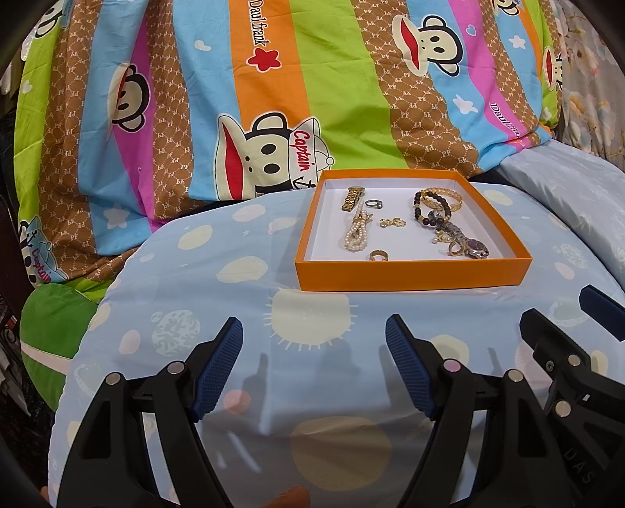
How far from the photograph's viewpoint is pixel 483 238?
0.217 meters

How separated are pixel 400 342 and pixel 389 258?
0.421 feet

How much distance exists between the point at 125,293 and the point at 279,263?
193 millimetres

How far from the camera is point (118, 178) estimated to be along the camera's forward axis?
374mm

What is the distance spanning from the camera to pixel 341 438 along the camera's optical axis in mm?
103

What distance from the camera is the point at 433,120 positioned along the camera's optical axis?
379 mm

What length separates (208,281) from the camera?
0.220m

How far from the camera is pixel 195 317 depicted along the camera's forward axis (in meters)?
0.187

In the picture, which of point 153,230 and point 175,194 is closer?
point 175,194

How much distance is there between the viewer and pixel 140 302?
8.19 inches

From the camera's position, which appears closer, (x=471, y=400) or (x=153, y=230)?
(x=471, y=400)

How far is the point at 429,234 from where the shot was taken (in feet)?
0.772

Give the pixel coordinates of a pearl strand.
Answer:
[356, 236]

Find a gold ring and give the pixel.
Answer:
(379, 253)

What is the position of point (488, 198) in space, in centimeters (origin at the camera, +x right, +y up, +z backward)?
(26.4, 8.3, -28.3)

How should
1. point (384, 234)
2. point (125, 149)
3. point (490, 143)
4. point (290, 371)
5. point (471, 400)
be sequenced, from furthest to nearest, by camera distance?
point (125, 149), point (490, 143), point (384, 234), point (290, 371), point (471, 400)

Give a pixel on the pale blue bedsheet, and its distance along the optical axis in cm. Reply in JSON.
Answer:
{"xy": [241, 265], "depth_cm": 23.3}

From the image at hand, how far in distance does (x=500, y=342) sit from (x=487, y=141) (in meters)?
0.405

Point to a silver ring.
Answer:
[374, 203]

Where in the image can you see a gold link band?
(352, 198)

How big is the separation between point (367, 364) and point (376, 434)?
0.047 m

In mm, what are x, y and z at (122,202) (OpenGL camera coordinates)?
(-410, 112, -394)
